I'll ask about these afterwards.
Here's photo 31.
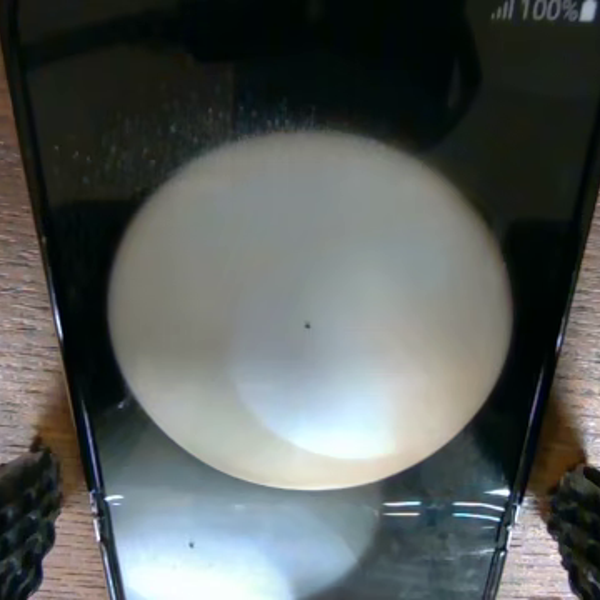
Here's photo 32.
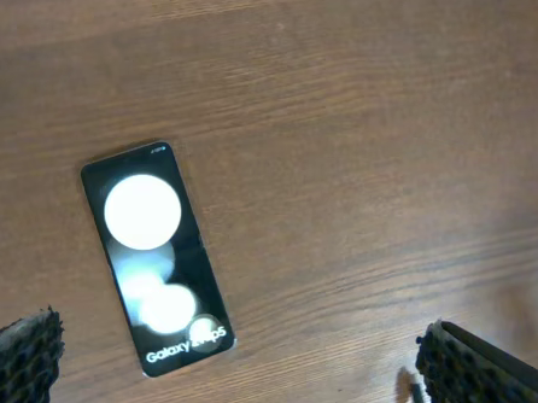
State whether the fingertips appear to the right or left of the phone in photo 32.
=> Right.
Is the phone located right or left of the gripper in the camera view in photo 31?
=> Right.
